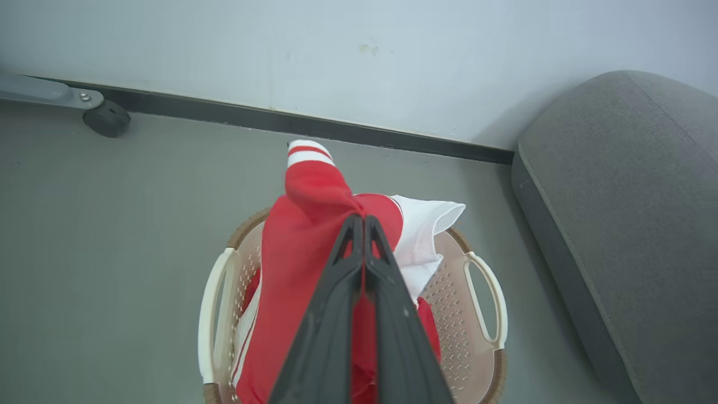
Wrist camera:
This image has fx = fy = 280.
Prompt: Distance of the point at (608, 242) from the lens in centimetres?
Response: 39.3 cm

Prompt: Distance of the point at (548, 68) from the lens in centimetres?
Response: 47.6 cm

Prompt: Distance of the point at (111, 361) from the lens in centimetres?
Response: 30.3 cm

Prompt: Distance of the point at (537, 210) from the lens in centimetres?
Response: 52.2 cm

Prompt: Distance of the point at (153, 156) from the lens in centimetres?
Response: 44.6 cm

